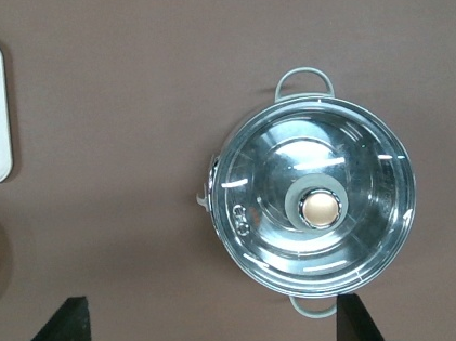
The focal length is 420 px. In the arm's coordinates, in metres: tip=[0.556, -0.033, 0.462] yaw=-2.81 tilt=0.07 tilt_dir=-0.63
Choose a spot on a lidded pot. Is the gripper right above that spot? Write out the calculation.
Lidded pot: pixel (316, 197)
Where the gripper would land: (242, 177)
Offset right in the picture ≈ 0.082 m
Offset up in the picture ≈ -0.008 m
Picture right, in the arm's axes = (cos(yaw), sin(yaw)) = (cos(-2.81), sin(-2.81)) = (-0.946, -0.326)
Picture up, in the arm's axes = (-sin(yaw), cos(yaw)) = (0.326, -0.946)
Move = offset right × picture right + offset up × picture up = 0.082 × (-0.946, -0.326) + (-0.008) × (0.326, -0.946) = (-0.080, -0.019) m
New position = tip + move = (0.556, -0.033) + (-0.080, -0.019) = (0.476, -0.052) m
Distance to move = √((-0.080)² + (-0.019)²) = 0.082 m
Lined up (within 0.02 m)? 0.082 ≥ 0.02, so no
